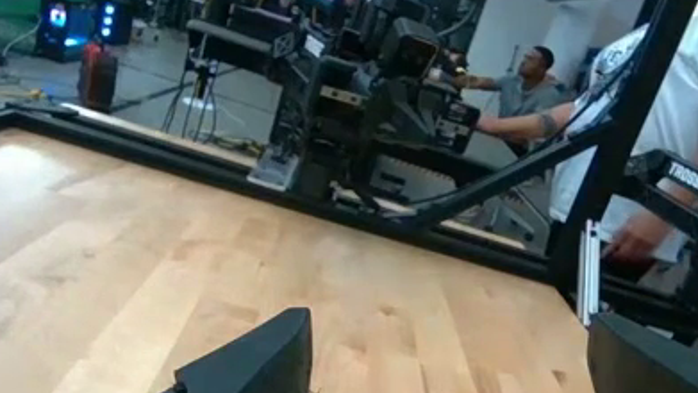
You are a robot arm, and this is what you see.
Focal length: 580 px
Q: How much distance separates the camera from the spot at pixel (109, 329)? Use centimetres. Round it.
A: 39 cm
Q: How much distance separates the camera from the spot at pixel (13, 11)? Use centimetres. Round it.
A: 382 cm
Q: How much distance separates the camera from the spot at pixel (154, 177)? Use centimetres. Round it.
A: 66 cm
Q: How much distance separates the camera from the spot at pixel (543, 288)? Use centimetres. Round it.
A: 70 cm
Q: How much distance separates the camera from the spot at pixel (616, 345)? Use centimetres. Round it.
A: 9 cm
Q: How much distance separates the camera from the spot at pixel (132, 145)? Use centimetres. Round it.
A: 72 cm
